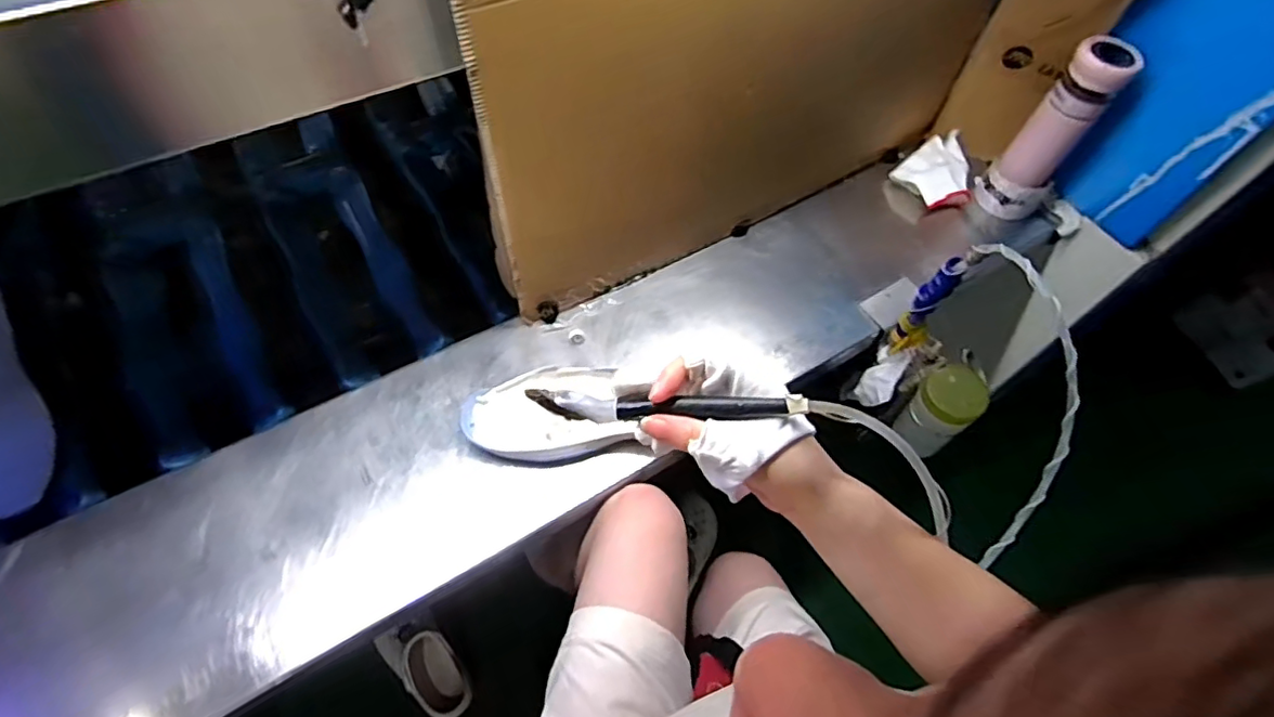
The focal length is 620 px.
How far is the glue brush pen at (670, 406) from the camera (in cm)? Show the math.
Edges: (537, 404), (804, 413)
Physical size across the line of sight: about 15.9 cm
Size in pixels = sqrt((804 - 537)^2 + (413 - 404)^2) = 267 px
Distance from the camera = focal length * physical size / size in pixels = 620 * 15.9 / 267 = 36.9 cm
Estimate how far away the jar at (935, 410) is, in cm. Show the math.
Edges: (978, 369), (906, 442)
Physical size across the line of sight: about 13.1 cm
Size in pixels = sqrt((978 - 906)^2 + (442 - 369)^2) = 103 px
Distance from the camera = focal length * physical size / size in pixels = 620 * 13.1 / 103 = 78.9 cm
